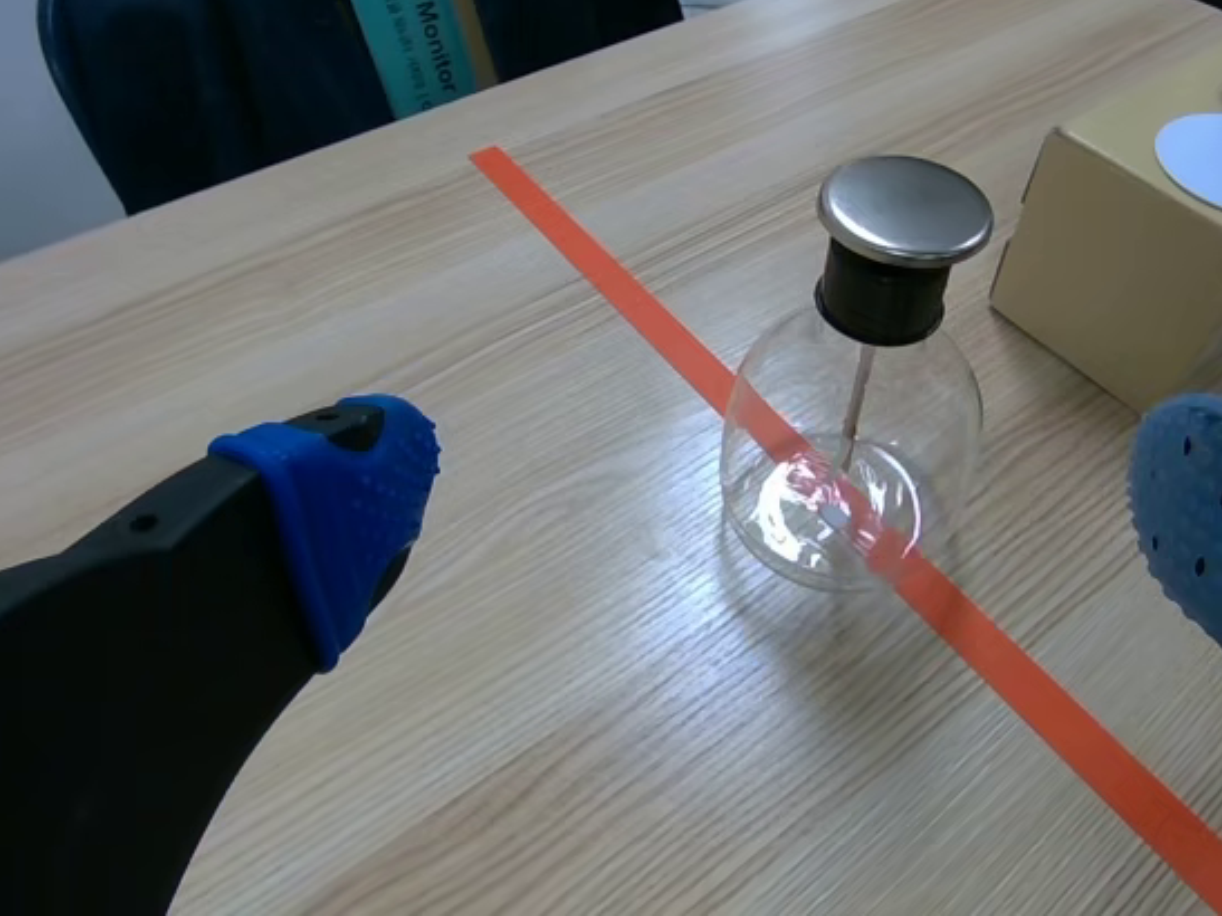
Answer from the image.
**Question:** Which way would a fan aimed from the cap at pixel [903, 217] at the thin strip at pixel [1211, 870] push the air, left or right as seen by the camera?
**Answer:** Right

**Question:** If the photo is cropped starting at the lower edge, would the thin strip be removed before the cap at pixel [903, 217]?
**Answer:** Yes

**Question:** If a divider were set up midway between the cap at pixel [903, 217] and the thin strip, which compartment would the thin strip end up in, from the camera's view: right or left?
**Answer:** Right

**Question:** If you slide a card upward over the picture from the bottom, which of the cap at pixel [903, 217] or the thin strip disappears later?
**Answer:** The cap

